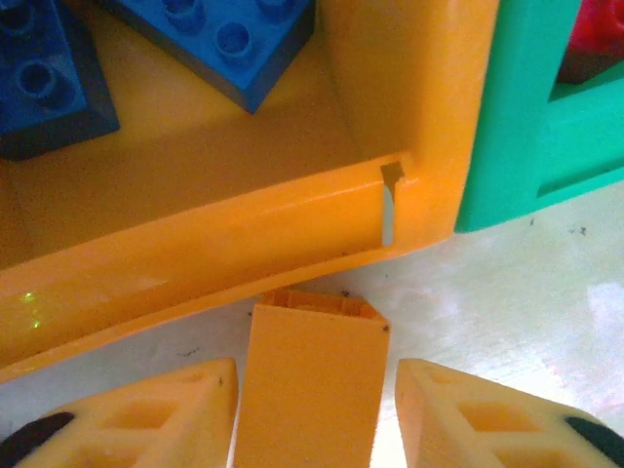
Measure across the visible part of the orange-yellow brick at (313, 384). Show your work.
Actual size ≈ 3.1 cm
Edge pixels: (245, 376), (381, 393)
Size in the image = √((381 − 245)² + (393 − 376)²) = 137 px
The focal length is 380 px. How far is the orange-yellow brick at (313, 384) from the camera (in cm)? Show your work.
Depth = focal length × actual size / size in the image = 380 × 3.1 / 137 = 8.6 cm
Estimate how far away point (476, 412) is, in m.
0.07
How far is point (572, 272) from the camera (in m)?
0.12
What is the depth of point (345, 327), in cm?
8.7
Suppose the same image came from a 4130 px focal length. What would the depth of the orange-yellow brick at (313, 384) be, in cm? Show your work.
Depth = focal length × actual size / size in the image = 4130 × 3.1 / 137 = 93.5 cm
